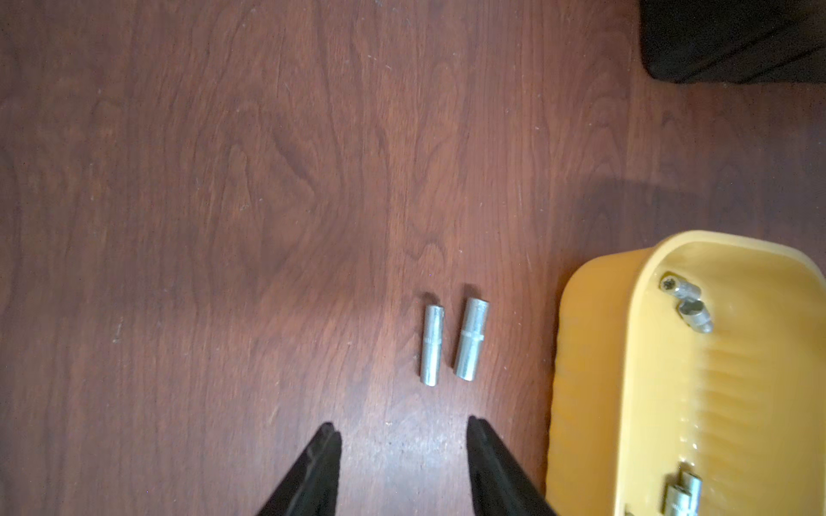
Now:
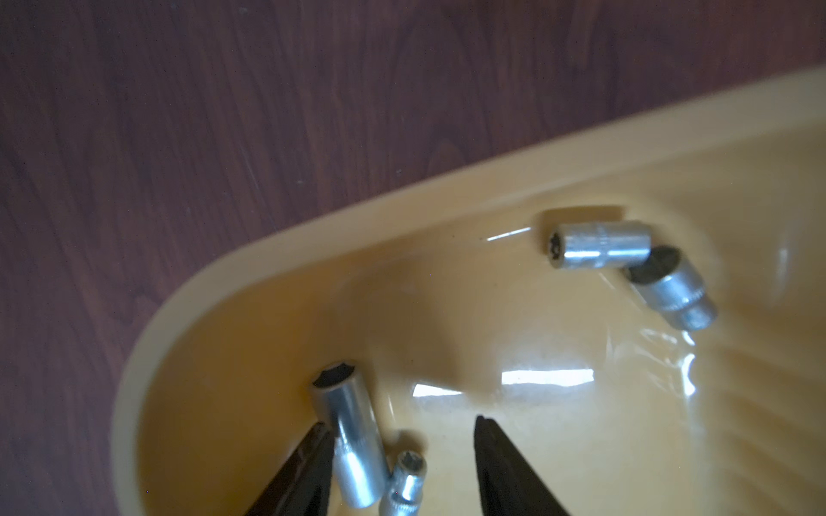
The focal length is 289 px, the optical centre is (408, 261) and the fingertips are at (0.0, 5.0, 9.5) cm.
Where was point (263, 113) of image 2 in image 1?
[535, 170]
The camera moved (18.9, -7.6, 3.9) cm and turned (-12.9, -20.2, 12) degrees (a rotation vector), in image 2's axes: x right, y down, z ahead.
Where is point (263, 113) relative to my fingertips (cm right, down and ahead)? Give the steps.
Match in image 1: (535, 170)
Lens distortion: small
With the camera's turn undone = (535, 170) rotated by (12.9, 20.2, -12) degrees = (675, 2)
Parallax in x = 675 - 263 = 412 px
Pixels from centre = 675 - 408 = 267 px
Depth = (focal length * move right - pixels from centre * move ahead) / parallax = (289 * 18.9 - 267 * 3.9) / 412 = (5462.1 - 1041.3) / 412 = 4420.8 / 412 = 10.7 cm
Right of the camera ≈ -5.4 cm
Down from the camera ≈ -5.1 cm
Offset = (right, down, depth) - fingertips = (-5.4, -5.1, 10.7) - (0.0, 5.0, 9.5) = (-5.4, -10.1, 1.2) cm
Between the fingers? no
